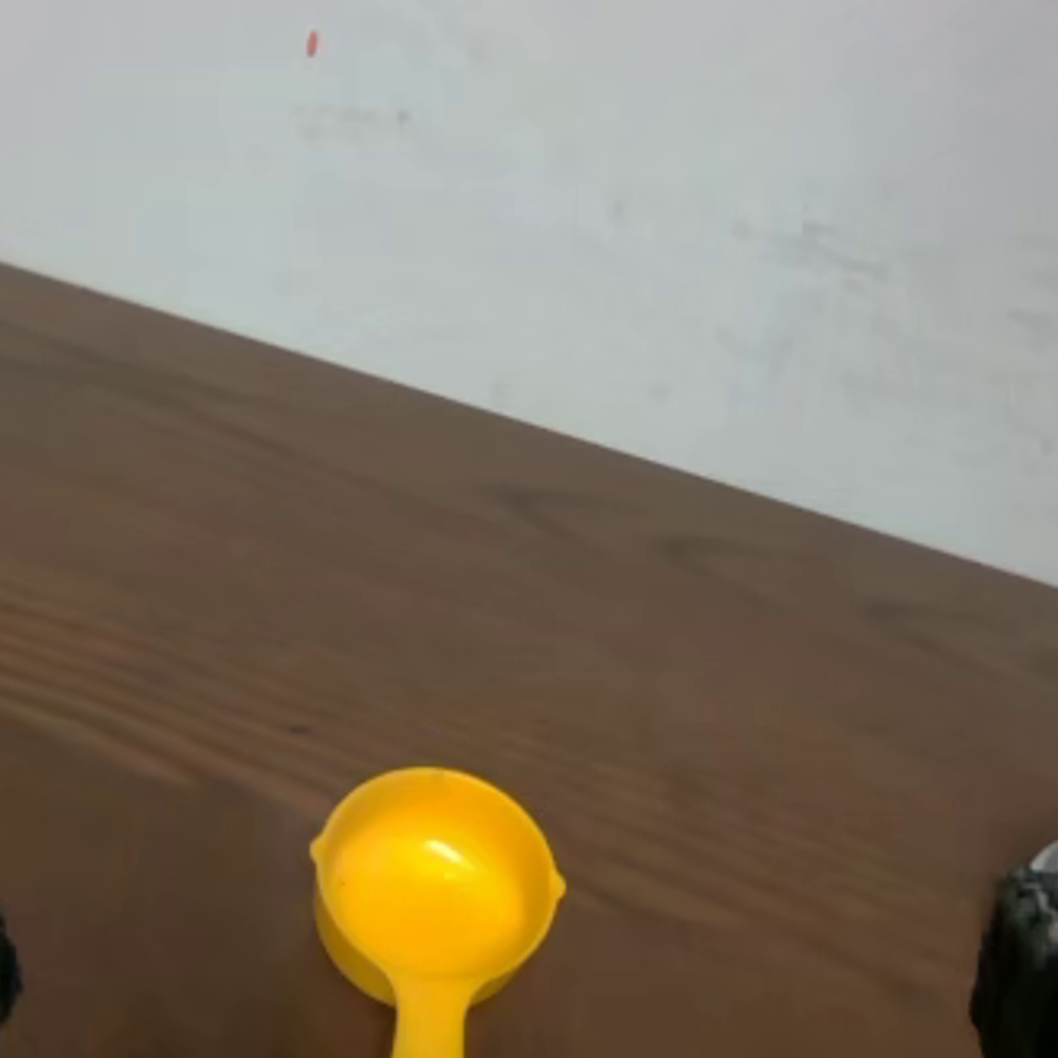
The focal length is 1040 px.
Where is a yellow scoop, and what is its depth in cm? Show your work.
Pixel: (442, 890)
Opposite edges: (350, 981), (547, 927)
Span in the image = √((547 − 350)² + (981 − 927)²) = 204 px
Real span ≈ 5.6 cm
Depth = focal length × real span ÷ span in the image = 1040 × 5.6 ÷ 204 = 28.5 cm
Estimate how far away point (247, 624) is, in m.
0.39
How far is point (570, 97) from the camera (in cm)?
52.8
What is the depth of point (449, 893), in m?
0.30
